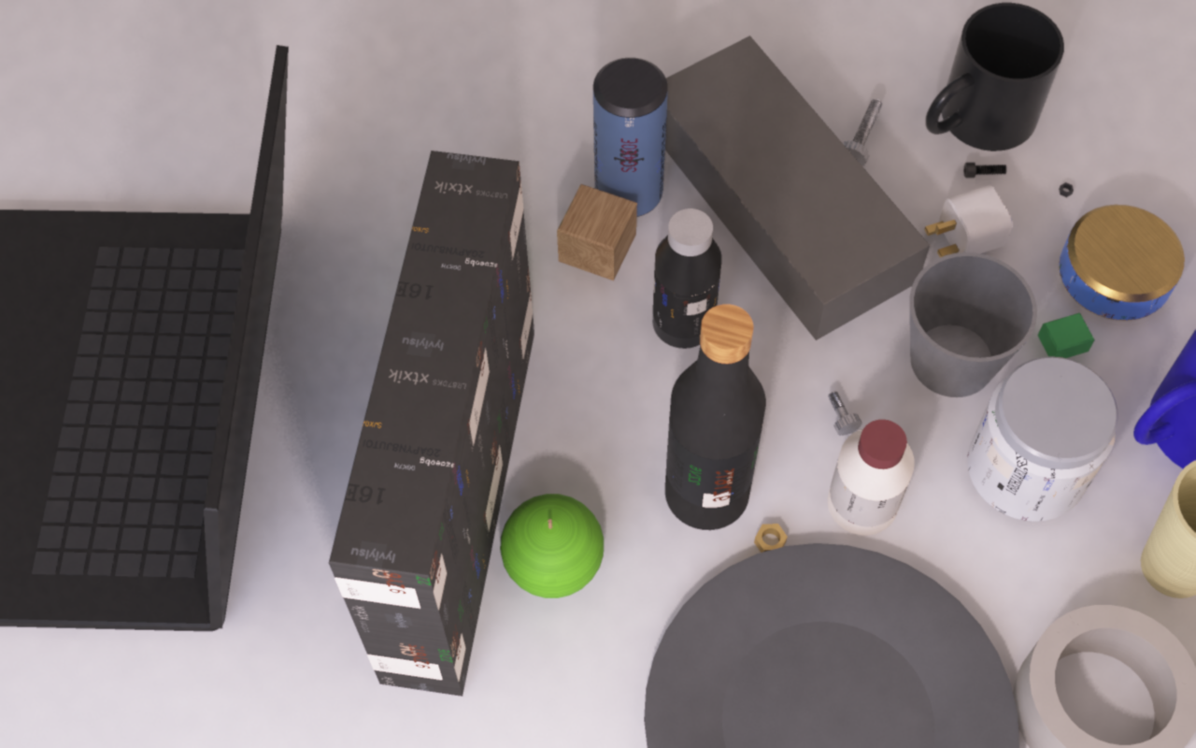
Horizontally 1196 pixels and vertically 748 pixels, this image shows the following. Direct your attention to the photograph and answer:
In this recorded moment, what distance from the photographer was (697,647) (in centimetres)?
106.3

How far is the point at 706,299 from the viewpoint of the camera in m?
1.13

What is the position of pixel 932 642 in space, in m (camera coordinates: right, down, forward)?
(0.221, 0.178, 1.065)

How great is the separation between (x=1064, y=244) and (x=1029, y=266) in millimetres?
31

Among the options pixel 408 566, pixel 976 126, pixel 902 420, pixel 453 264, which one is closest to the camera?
pixel 408 566

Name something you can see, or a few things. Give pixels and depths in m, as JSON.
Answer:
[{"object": "bolt", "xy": [982, 169], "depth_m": 1.248}, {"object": "block", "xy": [1066, 337], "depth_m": 1.164}]

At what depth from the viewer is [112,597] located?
1084mm

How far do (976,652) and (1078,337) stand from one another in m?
0.26

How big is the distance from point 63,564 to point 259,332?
0.21 metres

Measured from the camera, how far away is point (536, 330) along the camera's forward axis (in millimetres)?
1193

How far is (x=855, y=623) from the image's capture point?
1.08 metres

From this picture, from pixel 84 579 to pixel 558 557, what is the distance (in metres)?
0.33

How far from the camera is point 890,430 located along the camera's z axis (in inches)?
40.96

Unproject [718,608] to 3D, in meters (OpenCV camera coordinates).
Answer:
(0.080, 0.157, 1.075)

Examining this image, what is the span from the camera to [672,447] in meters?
1.04

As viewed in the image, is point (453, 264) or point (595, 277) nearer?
point (453, 264)

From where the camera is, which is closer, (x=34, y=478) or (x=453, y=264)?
(x=453, y=264)

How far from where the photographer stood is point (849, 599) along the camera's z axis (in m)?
1.08
